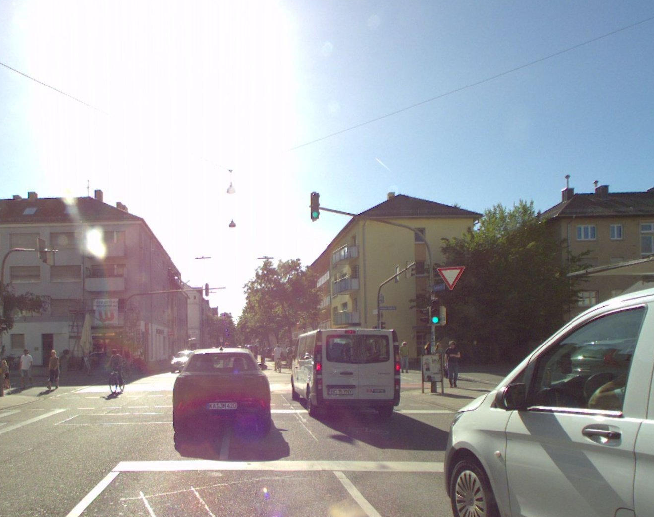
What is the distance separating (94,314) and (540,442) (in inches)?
1520

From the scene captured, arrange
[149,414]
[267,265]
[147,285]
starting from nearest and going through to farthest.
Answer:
[149,414], [147,285], [267,265]

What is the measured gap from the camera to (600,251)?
152 feet

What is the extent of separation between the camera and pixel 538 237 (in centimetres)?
4450

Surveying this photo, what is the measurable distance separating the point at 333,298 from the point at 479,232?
1939cm

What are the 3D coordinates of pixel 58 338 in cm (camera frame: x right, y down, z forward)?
(-2249, 624, 3644)

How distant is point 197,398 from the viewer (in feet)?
25.3

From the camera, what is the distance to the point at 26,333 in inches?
1407

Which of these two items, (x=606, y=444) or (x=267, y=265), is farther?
(x=267, y=265)

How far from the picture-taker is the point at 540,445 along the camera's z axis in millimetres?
3149

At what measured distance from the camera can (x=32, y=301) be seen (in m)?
31.0

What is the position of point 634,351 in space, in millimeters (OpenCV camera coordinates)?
(1430, 464, 2633)

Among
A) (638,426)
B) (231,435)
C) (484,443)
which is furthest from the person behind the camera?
(231,435)

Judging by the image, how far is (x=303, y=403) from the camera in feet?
42.1

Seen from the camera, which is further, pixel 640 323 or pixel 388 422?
pixel 388 422

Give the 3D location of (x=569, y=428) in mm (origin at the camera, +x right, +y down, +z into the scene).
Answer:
(1338, 969, 2961)

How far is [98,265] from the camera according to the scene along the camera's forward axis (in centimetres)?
3815

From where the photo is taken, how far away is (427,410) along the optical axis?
12.0 metres

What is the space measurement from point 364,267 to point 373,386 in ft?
105

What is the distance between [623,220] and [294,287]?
90.4 ft

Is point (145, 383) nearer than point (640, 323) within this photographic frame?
No

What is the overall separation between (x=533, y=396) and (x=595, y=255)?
4739 cm

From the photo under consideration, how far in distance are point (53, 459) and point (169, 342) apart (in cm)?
5003
